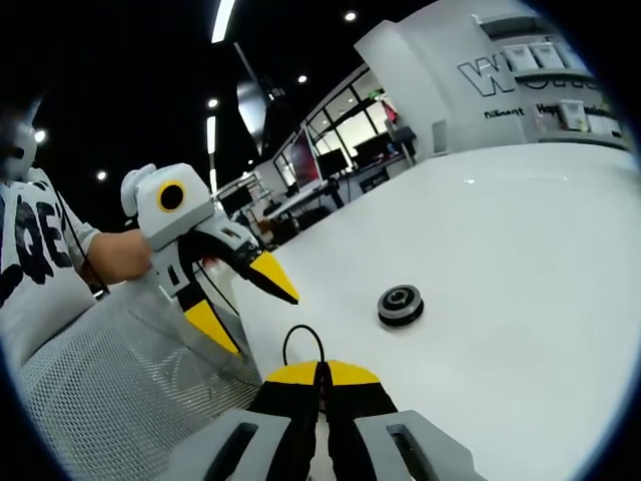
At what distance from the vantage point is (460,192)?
0.367 metres

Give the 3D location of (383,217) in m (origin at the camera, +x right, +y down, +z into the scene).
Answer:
(0.131, -0.080, 0.446)

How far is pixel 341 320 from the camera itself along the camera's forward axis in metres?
0.225

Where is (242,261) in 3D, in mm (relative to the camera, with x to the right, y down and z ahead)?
(-63, 5, 158)

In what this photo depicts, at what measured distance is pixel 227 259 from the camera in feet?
0.547

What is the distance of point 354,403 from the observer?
64 millimetres

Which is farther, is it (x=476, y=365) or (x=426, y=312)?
(x=426, y=312)

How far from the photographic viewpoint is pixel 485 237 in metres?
0.214

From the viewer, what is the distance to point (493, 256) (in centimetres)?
18.3

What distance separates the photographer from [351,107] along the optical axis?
3.064 meters

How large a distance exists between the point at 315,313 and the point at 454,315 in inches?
6.36

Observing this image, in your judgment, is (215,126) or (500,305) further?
(215,126)

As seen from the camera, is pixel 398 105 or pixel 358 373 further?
pixel 398 105

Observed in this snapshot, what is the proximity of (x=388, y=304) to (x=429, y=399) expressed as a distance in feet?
0.313

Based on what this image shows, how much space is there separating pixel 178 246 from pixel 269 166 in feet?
16.269

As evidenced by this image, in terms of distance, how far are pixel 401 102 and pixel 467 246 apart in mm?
2446

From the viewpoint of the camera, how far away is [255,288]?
0.436 m

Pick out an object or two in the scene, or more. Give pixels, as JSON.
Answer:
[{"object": "thin black rubber ring", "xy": [302, 346]}]
